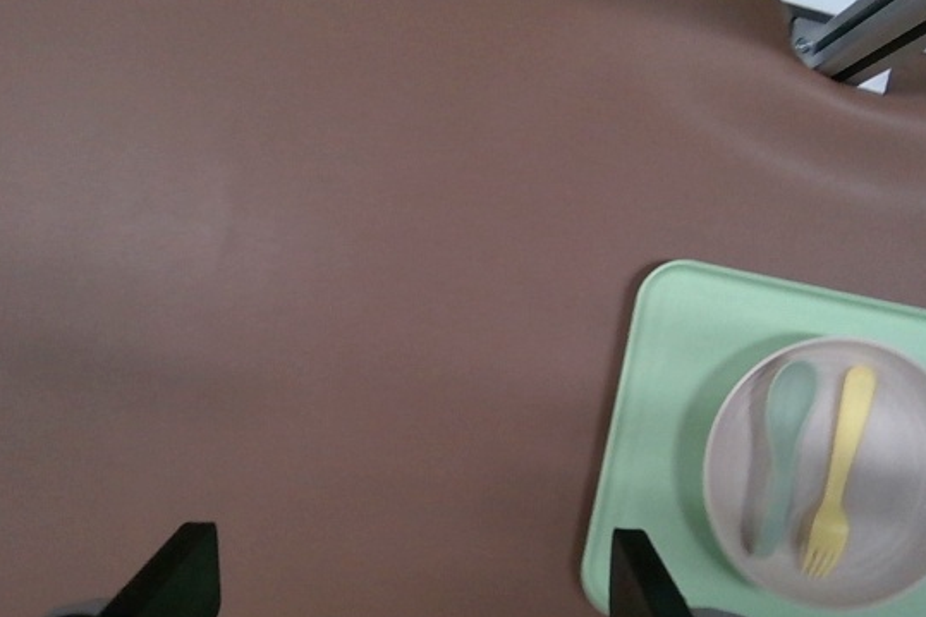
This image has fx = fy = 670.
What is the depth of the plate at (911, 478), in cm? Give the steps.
Actual size ~ 18.9 cm
Opposite edges: (839, 339), (839, 607)
Size in the image = 607 - 339 = 268 px
Depth = focal length * actual size / size in the image = 670 * 18.9 / 268 = 47.2 cm
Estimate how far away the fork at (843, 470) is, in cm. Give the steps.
Actual size ~ 15.3 cm
Opposite edges: (819, 575), (867, 366)
Size in the image = sqrt((867 - 819)**2 + (575 - 366)**2) = 214 px
Depth = focal length * actual size / size in the image = 670 * 15.3 / 214 = 47.9 cm
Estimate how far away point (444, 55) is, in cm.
49.1
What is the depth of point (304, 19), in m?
0.489
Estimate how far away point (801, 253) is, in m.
0.496
